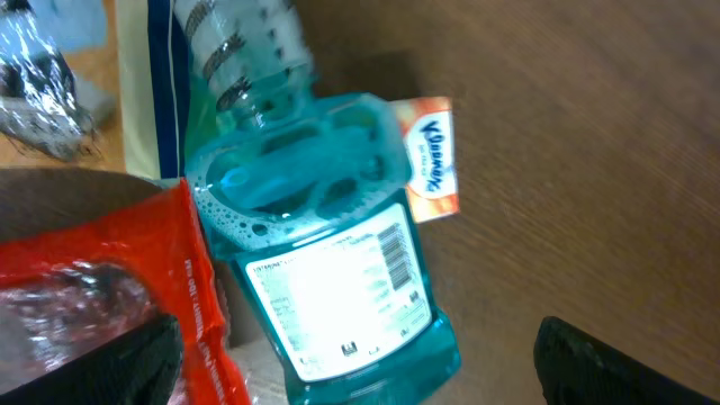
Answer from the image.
- Give the distance from the end effector fingertips to the mouthwash bottle seen at [298, 169]. Use mm. Tell me briefly.
- I estimate 52mm.
